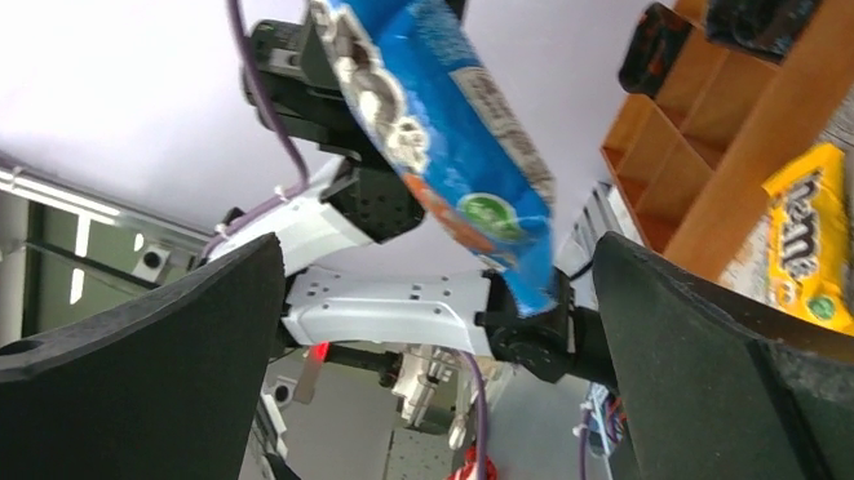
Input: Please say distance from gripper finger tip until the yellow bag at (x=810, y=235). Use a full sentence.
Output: The gap between the jaw tips and the yellow bag at (x=810, y=235) is about 28.2 centimetres.
